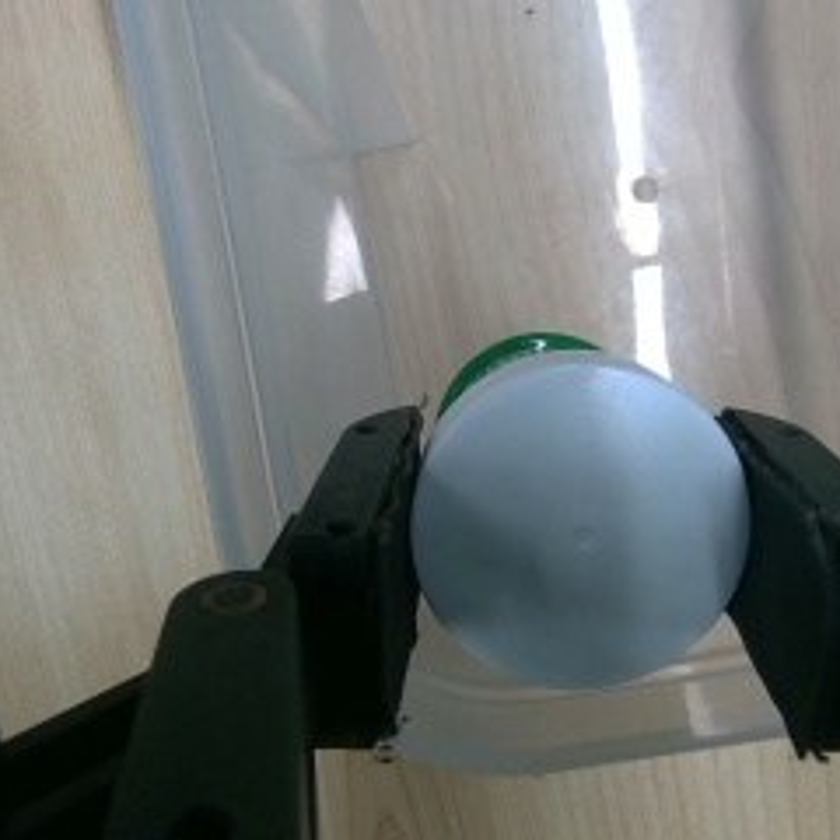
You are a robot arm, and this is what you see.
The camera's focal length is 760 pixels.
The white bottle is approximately 3.8 cm in width.
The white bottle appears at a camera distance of 8.4 cm.
